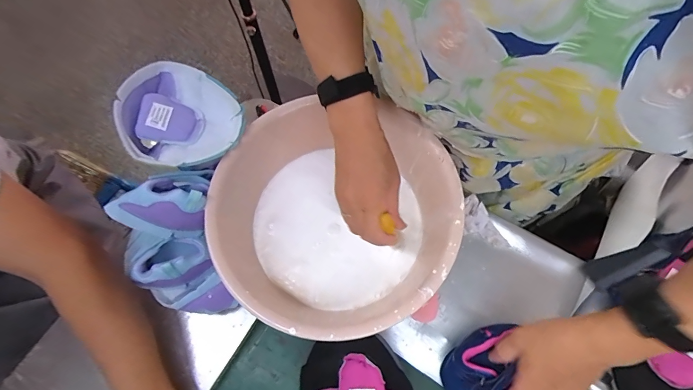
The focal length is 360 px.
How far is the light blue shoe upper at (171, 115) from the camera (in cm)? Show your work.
Endpoints: (113, 115), (244, 115)
True size ≈ 17.0 cm
Size in the image = 244 - 113 = 131 px
Depth = focal length * true size / size in the image = 360 * 17.0 / 131 = 46.7 cm
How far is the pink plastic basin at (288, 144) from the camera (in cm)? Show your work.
Endpoints: (204, 214), (464, 214)
True size ≈ 34.8 cm
Size in the image = 464 - 204 = 260 px
Depth = focal length * true size / size in the image = 360 * 34.8 / 260 = 48.2 cm
